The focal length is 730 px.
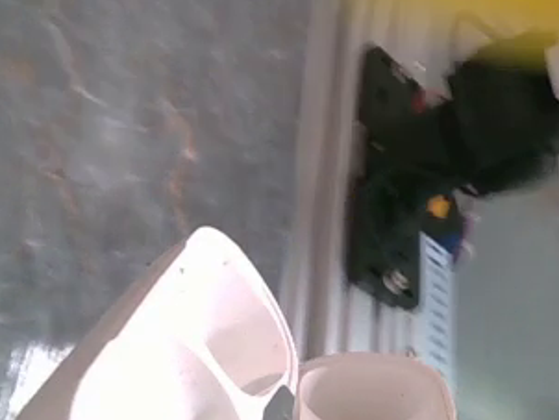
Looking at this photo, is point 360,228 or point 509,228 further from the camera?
point 509,228

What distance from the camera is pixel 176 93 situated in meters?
0.394

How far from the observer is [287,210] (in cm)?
42.9

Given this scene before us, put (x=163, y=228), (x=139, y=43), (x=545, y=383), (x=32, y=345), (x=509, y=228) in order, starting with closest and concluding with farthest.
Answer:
(x=32, y=345) → (x=163, y=228) → (x=139, y=43) → (x=545, y=383) → (x=509, y=228)

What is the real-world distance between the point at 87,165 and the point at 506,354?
1.251 feet

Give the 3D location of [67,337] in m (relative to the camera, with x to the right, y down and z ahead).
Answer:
(-0.085, 0.052, 0.303)

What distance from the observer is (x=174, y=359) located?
2.75 inches

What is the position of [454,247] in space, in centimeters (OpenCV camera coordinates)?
(13.7, 2.9, 55.7)

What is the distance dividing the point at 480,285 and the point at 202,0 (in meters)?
0.309

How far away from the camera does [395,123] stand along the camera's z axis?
0.499 metres

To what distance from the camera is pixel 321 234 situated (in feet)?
1.464

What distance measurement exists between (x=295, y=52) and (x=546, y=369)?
0.358 m

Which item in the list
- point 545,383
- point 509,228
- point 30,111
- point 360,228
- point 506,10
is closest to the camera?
point 506,10

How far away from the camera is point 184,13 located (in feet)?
1.371

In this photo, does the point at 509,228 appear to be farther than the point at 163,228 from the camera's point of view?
Yes

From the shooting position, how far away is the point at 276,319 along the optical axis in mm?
92

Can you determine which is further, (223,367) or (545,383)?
(545,383)

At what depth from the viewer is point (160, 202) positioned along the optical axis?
1.184ft

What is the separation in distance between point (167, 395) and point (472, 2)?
0.043 m

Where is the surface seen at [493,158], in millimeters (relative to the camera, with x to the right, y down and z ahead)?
(126, -30, 419)

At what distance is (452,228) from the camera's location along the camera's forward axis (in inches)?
21.97

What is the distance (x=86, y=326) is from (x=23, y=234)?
45 millimetres

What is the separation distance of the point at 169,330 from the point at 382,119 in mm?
472
